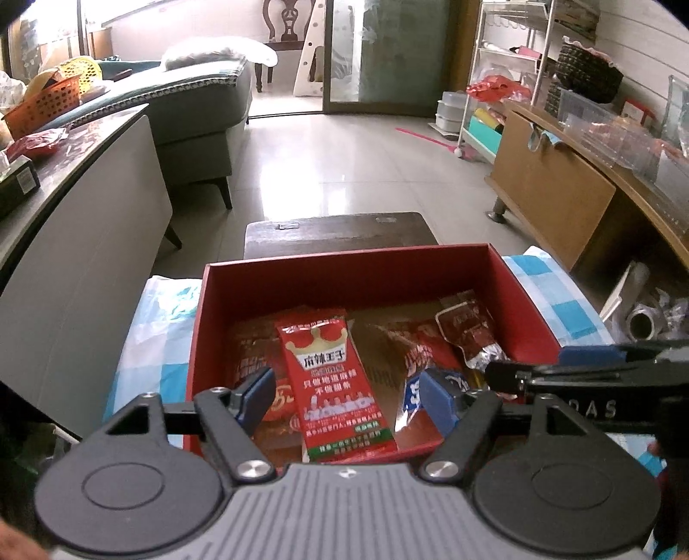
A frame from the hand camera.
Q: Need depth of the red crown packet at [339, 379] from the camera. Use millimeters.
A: 234 mm
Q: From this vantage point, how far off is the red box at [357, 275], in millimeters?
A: 299 mm
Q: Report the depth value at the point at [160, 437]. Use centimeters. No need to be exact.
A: 7 cm
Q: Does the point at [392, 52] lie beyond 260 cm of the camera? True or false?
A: false
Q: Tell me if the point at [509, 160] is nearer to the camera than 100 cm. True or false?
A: true
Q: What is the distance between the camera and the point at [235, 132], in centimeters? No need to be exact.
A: 84 cm
